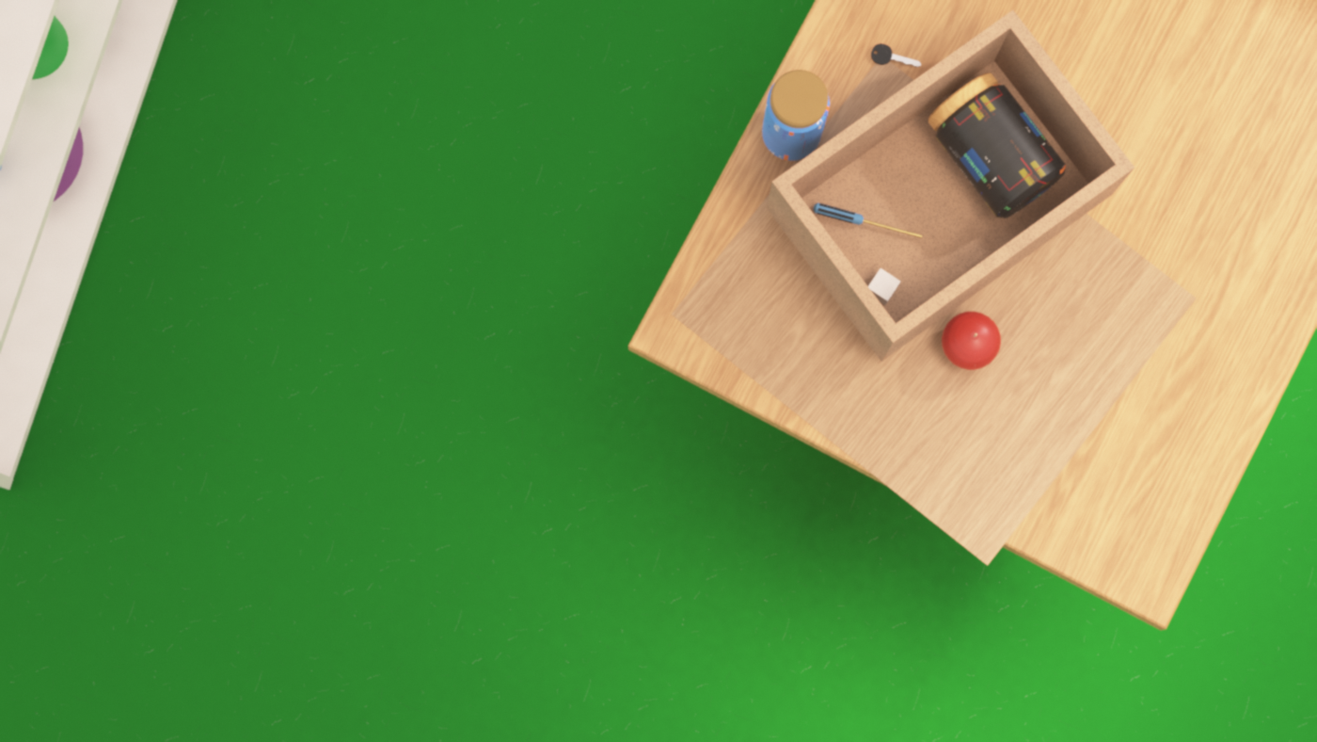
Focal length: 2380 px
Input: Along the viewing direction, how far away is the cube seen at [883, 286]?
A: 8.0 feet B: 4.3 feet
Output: A
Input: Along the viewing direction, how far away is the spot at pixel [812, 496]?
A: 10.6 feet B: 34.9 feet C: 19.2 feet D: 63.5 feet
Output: A
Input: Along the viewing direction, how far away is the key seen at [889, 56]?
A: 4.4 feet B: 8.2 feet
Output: B
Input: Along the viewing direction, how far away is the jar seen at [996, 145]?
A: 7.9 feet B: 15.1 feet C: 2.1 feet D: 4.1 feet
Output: A
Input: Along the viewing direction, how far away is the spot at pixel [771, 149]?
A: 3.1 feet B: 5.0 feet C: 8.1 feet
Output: C
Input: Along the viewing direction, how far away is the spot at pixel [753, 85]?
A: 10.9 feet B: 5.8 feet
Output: A
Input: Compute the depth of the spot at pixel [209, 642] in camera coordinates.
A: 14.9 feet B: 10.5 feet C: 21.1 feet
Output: B
